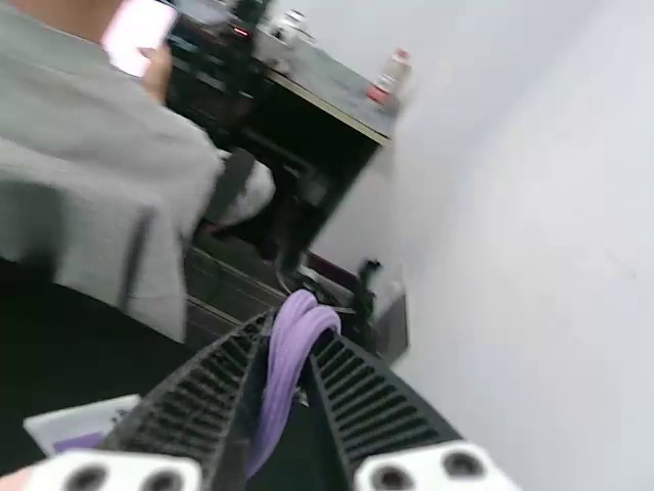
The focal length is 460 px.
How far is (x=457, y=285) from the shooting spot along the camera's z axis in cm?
121.0

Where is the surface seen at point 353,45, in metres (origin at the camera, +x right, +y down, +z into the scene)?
(0.134, -0.808, 1.923)

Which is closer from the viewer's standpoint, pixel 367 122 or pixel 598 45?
pixel 598 45

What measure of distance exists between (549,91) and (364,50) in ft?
2.983

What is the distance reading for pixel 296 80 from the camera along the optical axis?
155.6 cm

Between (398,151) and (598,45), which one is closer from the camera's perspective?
(598,45)

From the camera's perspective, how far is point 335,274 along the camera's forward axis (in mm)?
2080

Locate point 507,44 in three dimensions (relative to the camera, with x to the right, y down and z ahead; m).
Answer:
(0.607, -0.639, 1.515)

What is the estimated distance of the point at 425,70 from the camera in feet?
6.279

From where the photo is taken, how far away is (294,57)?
1725 mm

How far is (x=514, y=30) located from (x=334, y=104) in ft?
2.040

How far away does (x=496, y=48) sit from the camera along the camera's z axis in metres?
1.564

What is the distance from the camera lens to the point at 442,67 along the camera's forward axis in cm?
184.4

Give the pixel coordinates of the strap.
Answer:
[290, 337]

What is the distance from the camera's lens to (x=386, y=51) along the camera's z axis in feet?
6.254

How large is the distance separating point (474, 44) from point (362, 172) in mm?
610

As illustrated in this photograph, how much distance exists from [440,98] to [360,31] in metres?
0.439
